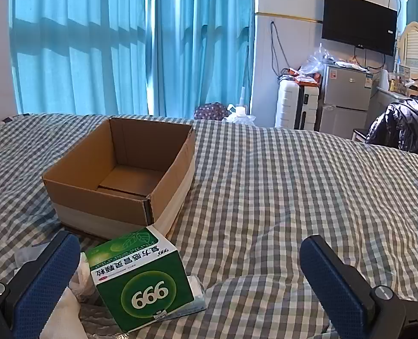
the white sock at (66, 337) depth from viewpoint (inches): 7.7
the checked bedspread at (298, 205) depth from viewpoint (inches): 18.0
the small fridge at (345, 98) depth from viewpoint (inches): 68.5
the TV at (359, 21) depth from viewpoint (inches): 66.6
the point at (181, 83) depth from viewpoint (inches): 92.5
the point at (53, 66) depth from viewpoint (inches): 40.7
